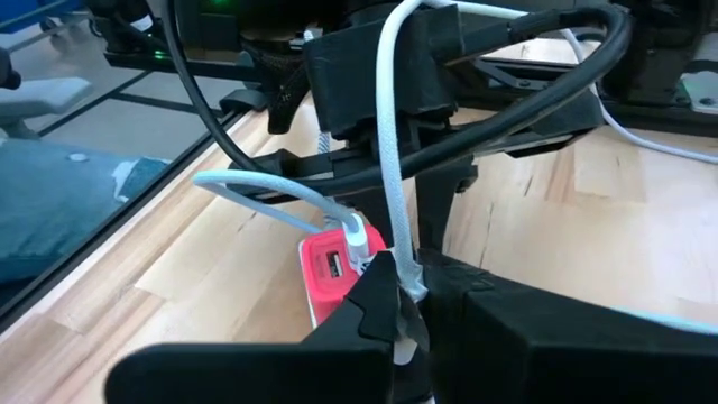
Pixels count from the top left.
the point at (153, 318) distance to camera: 20 cm.
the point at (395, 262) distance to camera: 9 cm.
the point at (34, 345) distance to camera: 19 cm.
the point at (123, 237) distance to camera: 24 cm.
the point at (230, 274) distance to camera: 21 cm.
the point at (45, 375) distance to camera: 18 cm.
